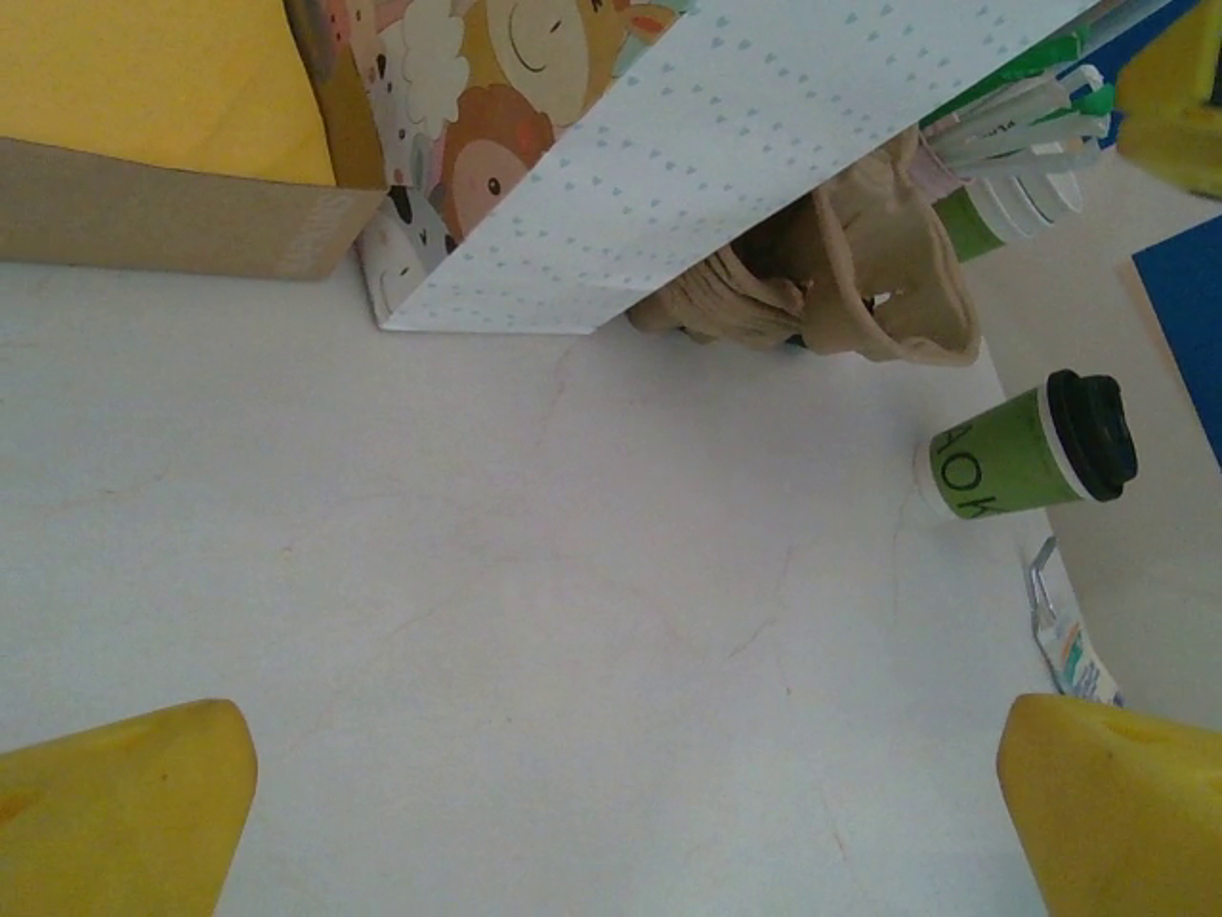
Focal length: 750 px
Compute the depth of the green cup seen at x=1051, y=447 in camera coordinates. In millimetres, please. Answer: Roughly 464 mm.
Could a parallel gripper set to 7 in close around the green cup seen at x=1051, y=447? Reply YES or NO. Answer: YES.
